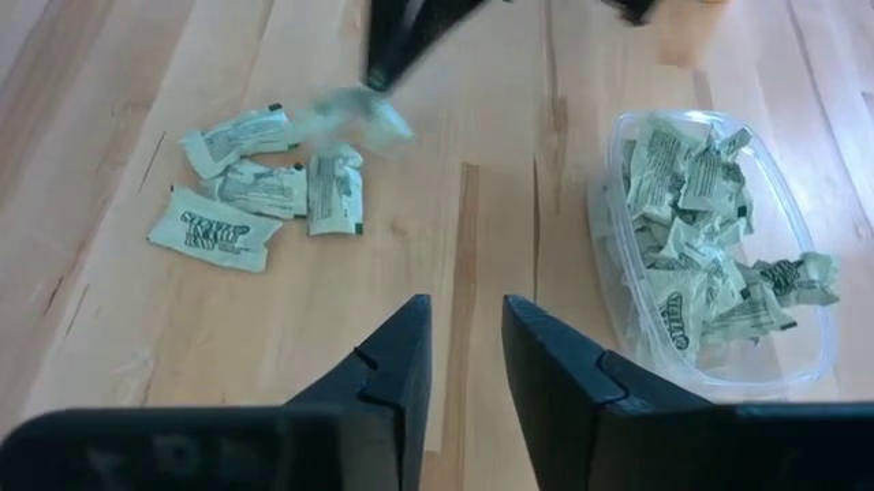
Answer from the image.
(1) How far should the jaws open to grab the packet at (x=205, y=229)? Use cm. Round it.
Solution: Around 3 centimetres
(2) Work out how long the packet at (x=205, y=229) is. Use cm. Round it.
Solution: Around 5 centimetres
